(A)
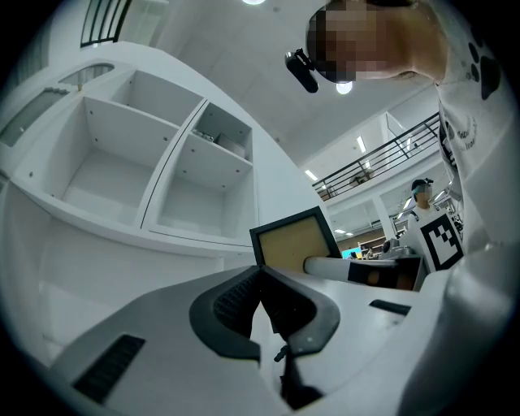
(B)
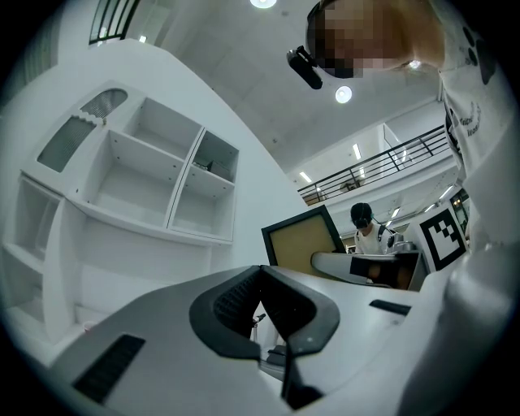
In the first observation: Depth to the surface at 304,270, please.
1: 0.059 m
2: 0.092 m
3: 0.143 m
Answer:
3
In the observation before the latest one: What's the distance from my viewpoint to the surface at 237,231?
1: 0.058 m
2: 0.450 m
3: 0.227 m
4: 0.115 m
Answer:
2
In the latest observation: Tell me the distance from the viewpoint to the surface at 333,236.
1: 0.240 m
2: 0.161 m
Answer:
2
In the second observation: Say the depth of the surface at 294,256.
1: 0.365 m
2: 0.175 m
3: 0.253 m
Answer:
2
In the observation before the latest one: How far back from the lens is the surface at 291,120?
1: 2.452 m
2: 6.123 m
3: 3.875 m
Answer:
1
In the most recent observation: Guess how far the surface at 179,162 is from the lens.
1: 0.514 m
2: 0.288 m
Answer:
1
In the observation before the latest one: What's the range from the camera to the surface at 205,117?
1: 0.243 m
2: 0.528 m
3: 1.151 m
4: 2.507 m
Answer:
2
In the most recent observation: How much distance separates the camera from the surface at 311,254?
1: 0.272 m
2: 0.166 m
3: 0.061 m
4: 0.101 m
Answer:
2
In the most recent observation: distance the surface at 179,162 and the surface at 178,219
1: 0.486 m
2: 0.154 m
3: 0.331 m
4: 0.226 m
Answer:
3
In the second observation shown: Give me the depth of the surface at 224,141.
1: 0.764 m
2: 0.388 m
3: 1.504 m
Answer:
1
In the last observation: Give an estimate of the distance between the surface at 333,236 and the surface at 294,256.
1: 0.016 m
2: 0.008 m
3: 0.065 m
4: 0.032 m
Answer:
3
